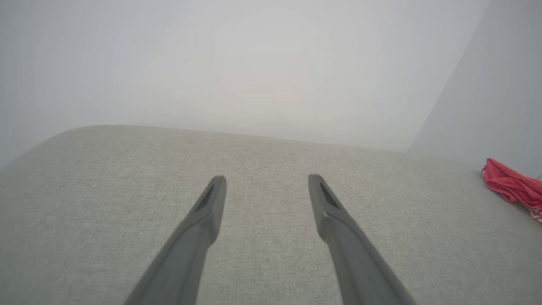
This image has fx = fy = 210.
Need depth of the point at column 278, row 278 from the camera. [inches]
Approximately 7.2 inches.
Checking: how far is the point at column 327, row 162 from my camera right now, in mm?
Approximately 327 millimeters.
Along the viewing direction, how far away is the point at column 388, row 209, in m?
Approximately 0.259 meters.
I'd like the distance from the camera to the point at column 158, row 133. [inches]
Approximately 14.3 inches.
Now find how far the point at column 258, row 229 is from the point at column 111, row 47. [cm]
Approximately 47.1 centimeters.
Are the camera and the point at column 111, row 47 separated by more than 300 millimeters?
Yes.
